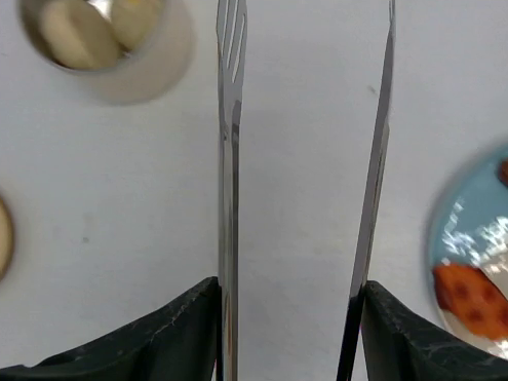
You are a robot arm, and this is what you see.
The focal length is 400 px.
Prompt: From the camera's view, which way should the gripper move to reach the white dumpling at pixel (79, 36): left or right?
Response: left

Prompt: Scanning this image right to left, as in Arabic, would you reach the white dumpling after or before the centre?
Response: after

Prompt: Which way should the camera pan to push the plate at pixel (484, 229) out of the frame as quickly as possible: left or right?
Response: left

